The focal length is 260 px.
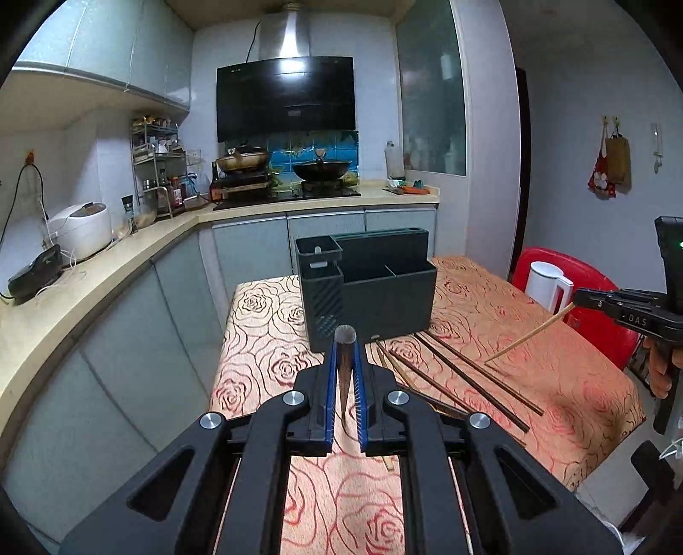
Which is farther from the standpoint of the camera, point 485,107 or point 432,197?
point 432,197

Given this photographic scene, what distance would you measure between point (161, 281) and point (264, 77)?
1301 mm

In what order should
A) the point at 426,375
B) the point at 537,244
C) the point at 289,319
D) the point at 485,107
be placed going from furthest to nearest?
1. the point at 537,244
2. the point at 485,107
3. the point at 289,319
4. the point at 426,375

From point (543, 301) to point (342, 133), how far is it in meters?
1.482

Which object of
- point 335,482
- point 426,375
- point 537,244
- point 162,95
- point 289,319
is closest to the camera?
point 335,482

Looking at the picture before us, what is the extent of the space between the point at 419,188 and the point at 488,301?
96.4 centimetres

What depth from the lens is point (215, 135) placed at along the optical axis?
54.19 inches

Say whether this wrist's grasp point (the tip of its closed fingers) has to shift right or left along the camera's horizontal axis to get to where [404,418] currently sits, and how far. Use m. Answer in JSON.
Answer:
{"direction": "right", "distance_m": 0.020}

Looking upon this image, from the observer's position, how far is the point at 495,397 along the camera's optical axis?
28.7 cm

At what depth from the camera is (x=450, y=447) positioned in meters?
0.063

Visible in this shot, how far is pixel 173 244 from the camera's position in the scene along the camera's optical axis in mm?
865

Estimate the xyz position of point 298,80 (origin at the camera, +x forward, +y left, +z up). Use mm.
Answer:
(1215, 255, 1212)

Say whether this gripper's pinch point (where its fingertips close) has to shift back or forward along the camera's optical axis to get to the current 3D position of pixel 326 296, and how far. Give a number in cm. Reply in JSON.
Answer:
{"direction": "forward", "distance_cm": 23.1}

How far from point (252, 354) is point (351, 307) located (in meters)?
0.180

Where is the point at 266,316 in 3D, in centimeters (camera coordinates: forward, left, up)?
(50.1, 14.7, -6.6)

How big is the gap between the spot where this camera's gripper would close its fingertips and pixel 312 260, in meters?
0.219

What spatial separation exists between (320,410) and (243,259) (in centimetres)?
123.9

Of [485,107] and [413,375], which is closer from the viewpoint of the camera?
[413,375]

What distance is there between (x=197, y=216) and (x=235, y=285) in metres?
0.397

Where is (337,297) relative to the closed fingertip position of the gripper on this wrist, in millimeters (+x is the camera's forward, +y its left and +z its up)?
(235, 5, 15)

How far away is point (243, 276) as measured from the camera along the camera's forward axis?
1.252m

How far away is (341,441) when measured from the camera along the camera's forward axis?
25.9 centimetres

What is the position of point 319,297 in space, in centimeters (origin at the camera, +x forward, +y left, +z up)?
(36.0, 2.9, -2.0)

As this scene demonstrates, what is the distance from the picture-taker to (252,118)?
4.207ft

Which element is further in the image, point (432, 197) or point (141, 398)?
point (432, 197)

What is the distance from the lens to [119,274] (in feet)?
1.656

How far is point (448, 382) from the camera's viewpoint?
327 mm
